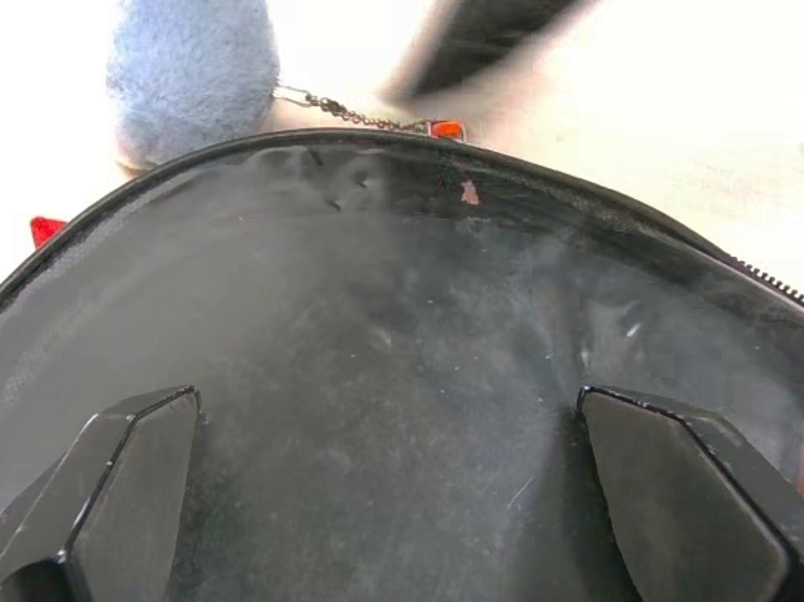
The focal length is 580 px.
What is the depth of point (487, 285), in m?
0.129
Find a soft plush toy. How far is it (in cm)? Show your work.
Pixel: (193, 62)
Edges: (108, 84), (275, 84)
Size in pixels = 275 − 108 = 167 px
Actual size ≈ 3.9 cm
Depth = focal length × actual size / size in pixels = 580 × 3.9 / 167 = 13.5 cm
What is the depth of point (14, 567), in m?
0.057
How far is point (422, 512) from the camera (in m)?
0.103
